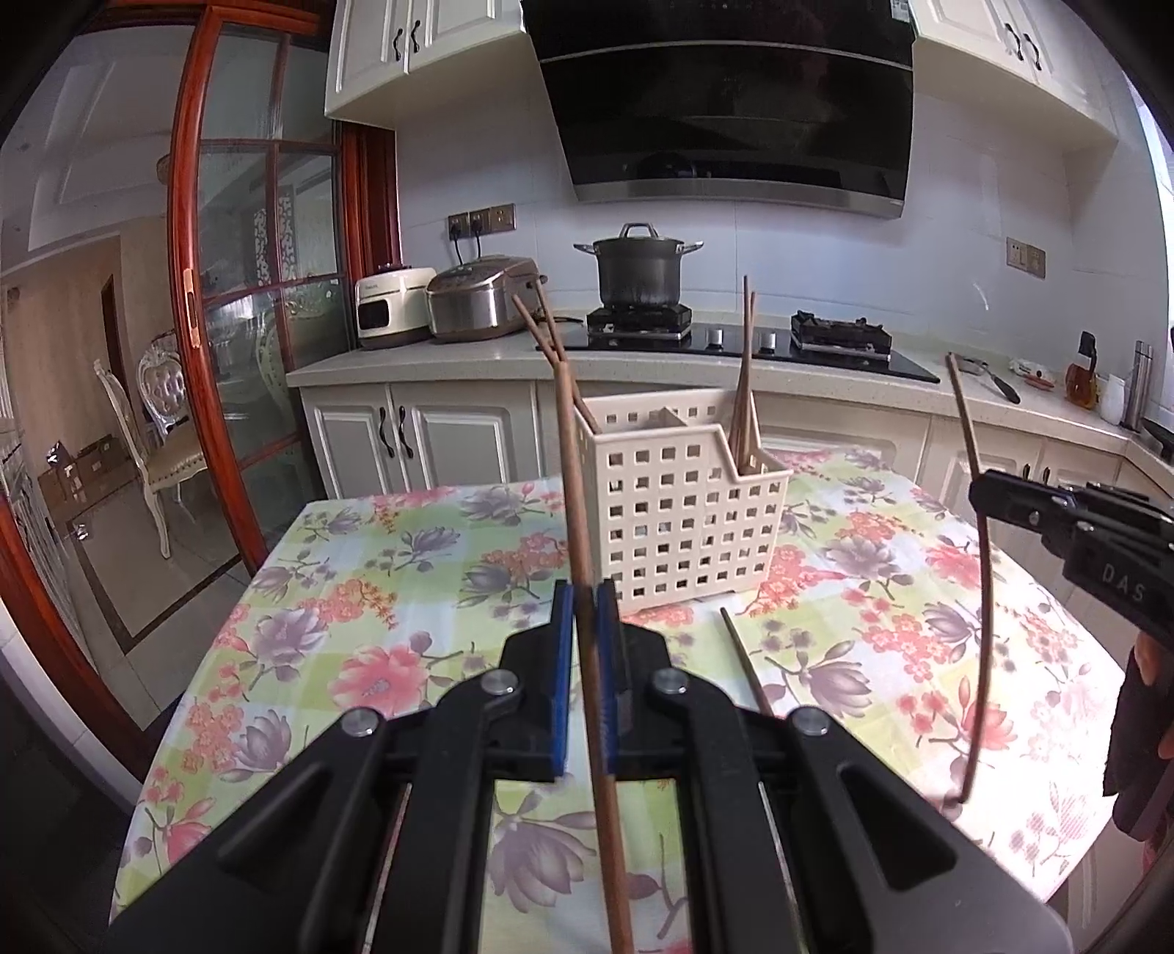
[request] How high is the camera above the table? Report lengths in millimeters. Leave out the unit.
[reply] 243
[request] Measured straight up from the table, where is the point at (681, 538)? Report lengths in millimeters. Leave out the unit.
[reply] 67
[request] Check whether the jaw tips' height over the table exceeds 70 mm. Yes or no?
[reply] yes
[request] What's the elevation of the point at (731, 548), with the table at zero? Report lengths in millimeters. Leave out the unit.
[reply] 51
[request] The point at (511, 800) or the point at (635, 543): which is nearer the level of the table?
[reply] point at (511, 800)
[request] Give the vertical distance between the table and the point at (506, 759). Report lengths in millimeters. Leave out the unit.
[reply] 172
